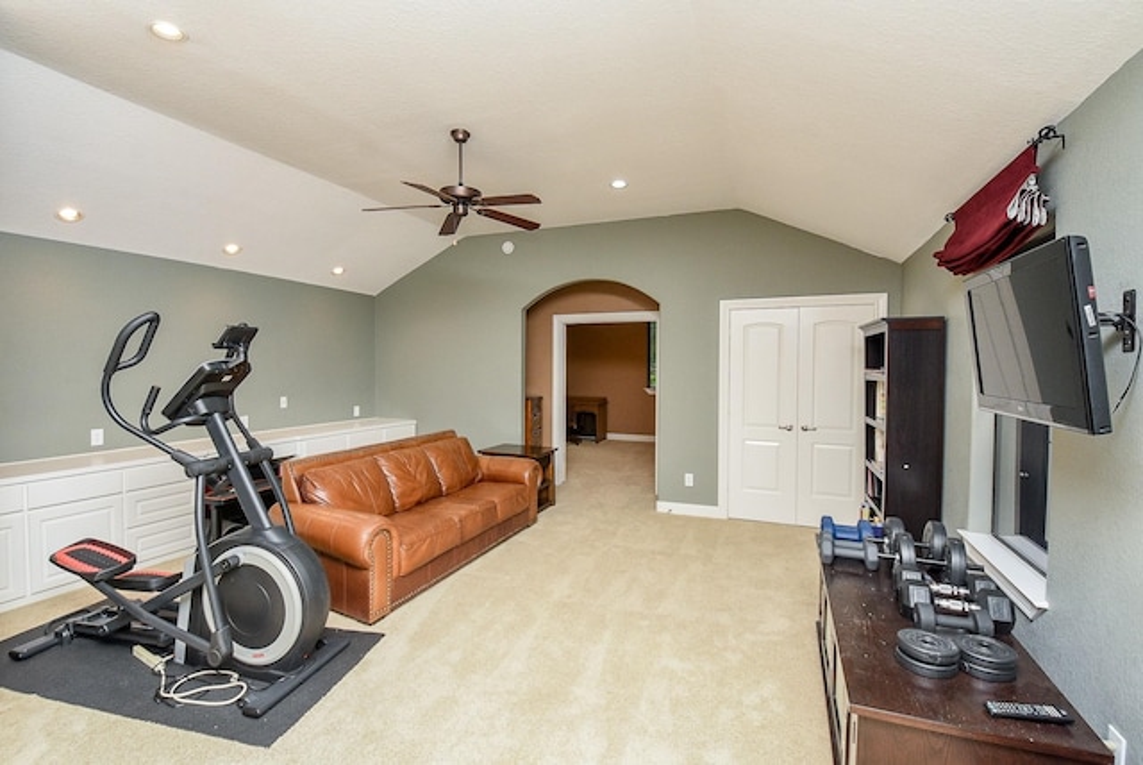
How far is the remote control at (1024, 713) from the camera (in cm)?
152.5
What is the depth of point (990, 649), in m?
1.743
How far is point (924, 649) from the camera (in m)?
1.750
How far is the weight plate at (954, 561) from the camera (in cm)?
225.0
